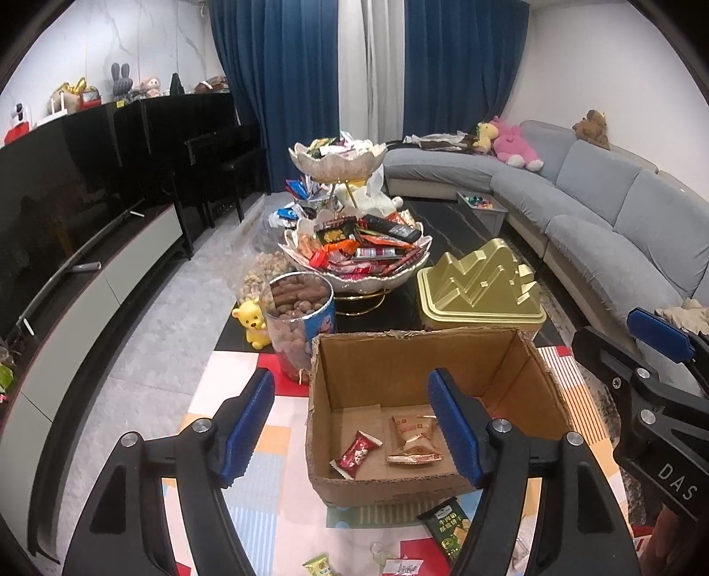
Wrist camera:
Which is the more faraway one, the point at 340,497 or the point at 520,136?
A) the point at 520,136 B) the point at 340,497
A)
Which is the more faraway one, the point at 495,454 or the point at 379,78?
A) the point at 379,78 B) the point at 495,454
A)
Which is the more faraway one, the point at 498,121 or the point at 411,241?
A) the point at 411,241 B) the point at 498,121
B)
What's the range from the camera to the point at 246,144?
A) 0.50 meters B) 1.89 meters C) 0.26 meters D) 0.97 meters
B)
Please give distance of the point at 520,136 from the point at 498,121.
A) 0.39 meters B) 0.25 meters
B)
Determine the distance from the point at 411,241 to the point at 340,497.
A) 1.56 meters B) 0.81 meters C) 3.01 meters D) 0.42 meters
D)
